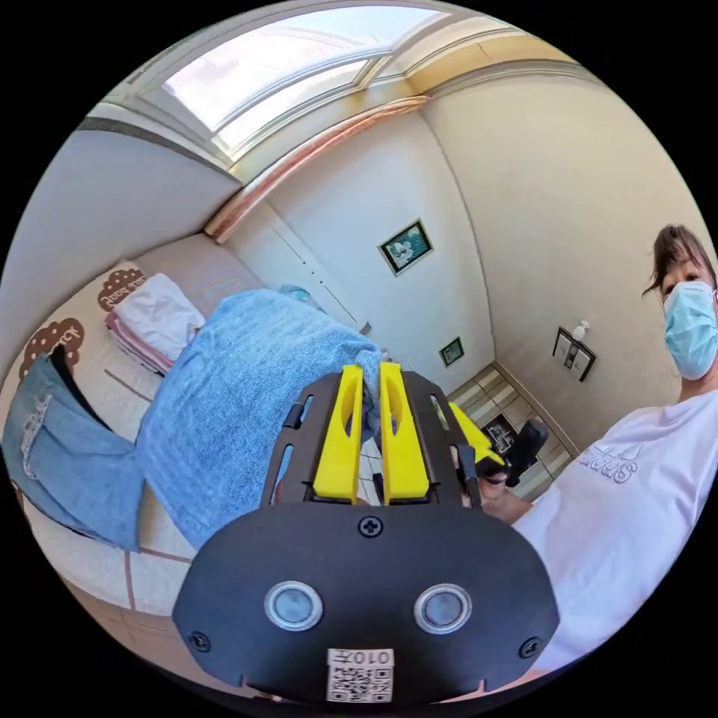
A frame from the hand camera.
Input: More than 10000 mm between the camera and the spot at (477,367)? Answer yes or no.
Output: No.
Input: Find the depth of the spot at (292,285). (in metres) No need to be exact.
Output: Depth: 2.39 m.
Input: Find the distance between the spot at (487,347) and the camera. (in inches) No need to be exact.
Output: Maybe 183 in.
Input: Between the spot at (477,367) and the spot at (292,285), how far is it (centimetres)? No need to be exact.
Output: My estimate is 482 cm.
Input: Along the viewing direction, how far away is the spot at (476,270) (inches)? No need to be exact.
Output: It's roughly 125 in from the lens.
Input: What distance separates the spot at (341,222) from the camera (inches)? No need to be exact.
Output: Depth: 84 in.
